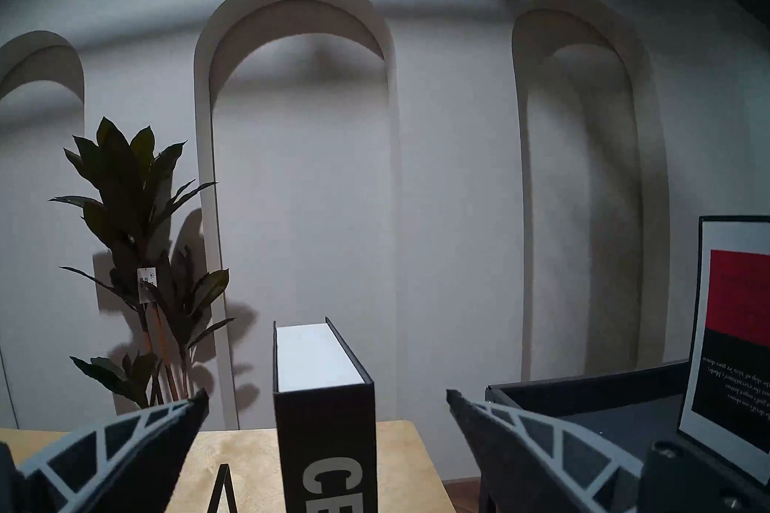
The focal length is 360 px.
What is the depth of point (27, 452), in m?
0.537
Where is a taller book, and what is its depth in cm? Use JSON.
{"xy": [325, 396], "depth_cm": 15.9}
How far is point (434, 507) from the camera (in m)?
0.408
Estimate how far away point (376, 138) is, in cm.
153.8
